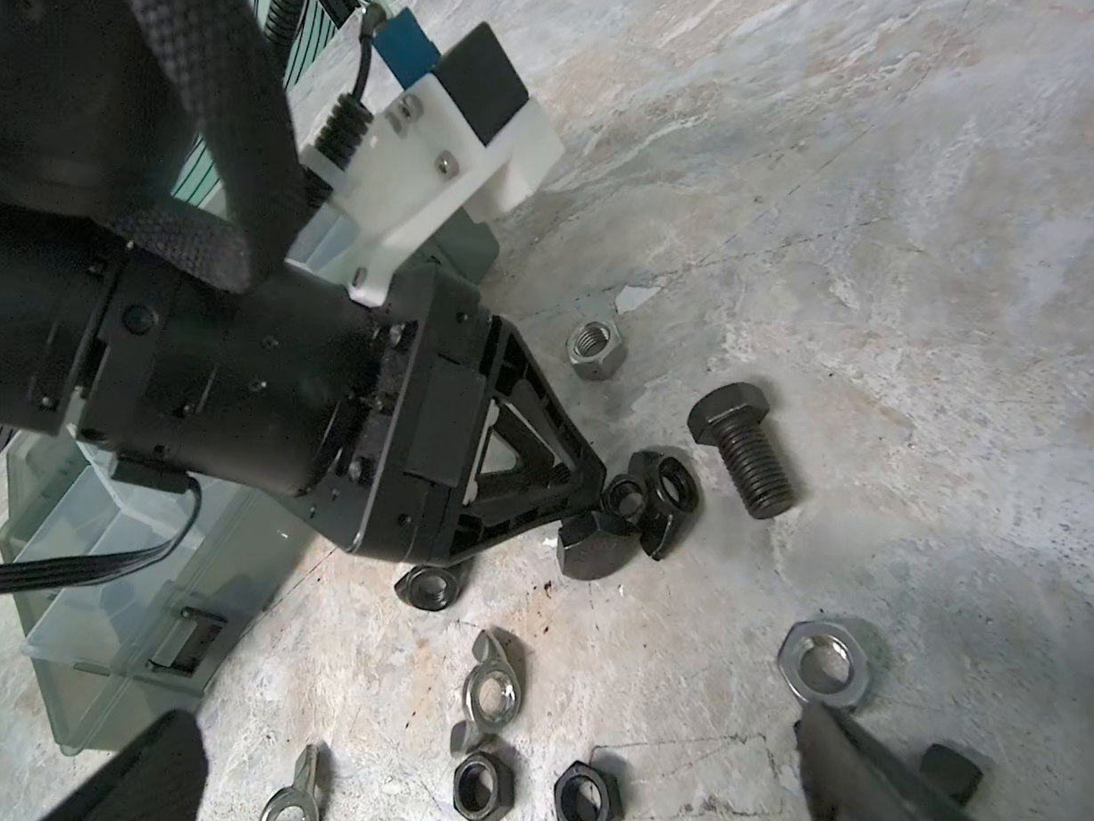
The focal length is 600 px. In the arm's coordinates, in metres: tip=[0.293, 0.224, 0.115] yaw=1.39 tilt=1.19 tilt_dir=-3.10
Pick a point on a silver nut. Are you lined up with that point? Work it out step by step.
Silver nut: pixel (824, 661)
Going straight down, the gripper lands at: (672, 812)
Gap right in the image ≈ 0.050 m
Gap up in the image ≈ 0.031 m
Image right, in the arm's axes = (cos(yaw), sin(yaw)) = (cos(1.39), sin(1.39)) = (0.180, 0.984)
Image up, in the arm's axes = (-sin(yaw), cos(yaw)) = (-0.984, 0.180)
Move = gap right · image right + gap up · image up = 0.050 · (0.180, 0.984) + 0.031 · (-0.984, 0.180) = (-0.022, 0.055) m
Goal = tip + move = (0.293, 0.224) + (-0.022, 0.055) = (0.271, 0.279) m
Distance to move = √((-0.022)² + 0.055²) = 0.059 m
Lined up (within 0.02 m)? 0.059 ≥ 0.02, so no
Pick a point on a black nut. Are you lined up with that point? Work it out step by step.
Black nut: pixel (587, 791)
Going straight down, the gripper lands at: (672, 812)
Gap right in the image ≈ -0.024 m
Gap up in the image ≈ 0.006 m
Image right, in the arm's axes = (cos(yaw), sin(yaw)) = (cos(1.39), sin(1.39)) = (0.180, 0.984)
Image up, in the arm's axes = (-sin(yaw), cos(yaw)) = (-0.984, 0.180)
Move = gap right · image right + gap up · image up = -0.024 · (0.180, 0.984) + 0.006 · (-0.984, 0.180) = (-0.010, -0.023) m
Goal = tip + move = (0.293, 0.224) + (-0.010, -0.023) = (0.283, 0.201) m
Distance to move = √((-0.010)² + (-0.023)²) = 0.025 m
Lined up (within 0.02 m)? 0.025 ≥ 0.02, so no
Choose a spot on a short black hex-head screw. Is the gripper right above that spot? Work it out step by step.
Short black hex-head screw: pixel (730, 412)
Going straight down, the gripper lands at: (672, 812)
Gap right in the image ≈ 0.044 m
Gap up in the image ≈ 0.102 m
Image right, in the arm's axes = (cos(yaw), sin(yaw)) = (cos(1.39), sin(1.39)) = (0.180, 0.984)
Image up, in the arm's axes = (-sin(yaw), cos(yaw)) = (-0.984, 0.180)
Move = gap right · image right + gap up · image up = 0.044 · (0.180, 0.984) + 0.102 · (-0.984, 0.180) = (-0.092, 0.062) m
Goal = tip + move = (0.293, 0.224) + (-0.092, 0.062) = (0.201, 0.286) m
Distance to move = √((-0.092)² + 0.062²) = 0.111 m
Lined up (within 0.02 m)? 0.111 ≥ 0.02, so no
